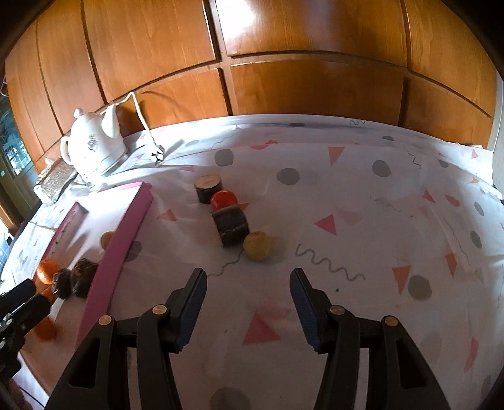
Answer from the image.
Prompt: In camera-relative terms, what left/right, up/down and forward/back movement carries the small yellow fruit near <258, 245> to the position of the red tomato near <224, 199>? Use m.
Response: 0.035 left, then 0.044 up, then 0.045 forward

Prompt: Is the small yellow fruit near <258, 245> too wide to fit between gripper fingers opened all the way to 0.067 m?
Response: No

